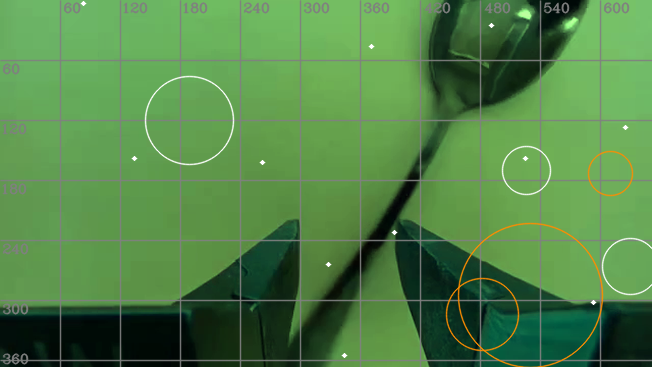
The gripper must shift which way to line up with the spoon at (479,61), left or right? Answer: Right for the spoon at (479,61).
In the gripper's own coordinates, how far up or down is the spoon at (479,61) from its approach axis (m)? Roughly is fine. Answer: Jog 0.06 m up.
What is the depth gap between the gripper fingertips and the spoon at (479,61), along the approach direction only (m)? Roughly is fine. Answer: Still 0.03 m.
